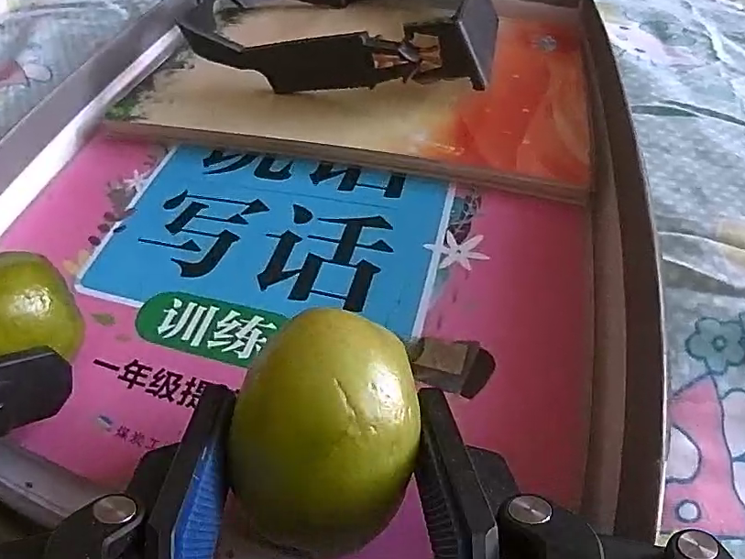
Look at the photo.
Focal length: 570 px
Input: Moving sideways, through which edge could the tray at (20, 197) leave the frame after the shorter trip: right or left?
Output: left
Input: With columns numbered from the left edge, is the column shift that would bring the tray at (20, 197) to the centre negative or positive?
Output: positive
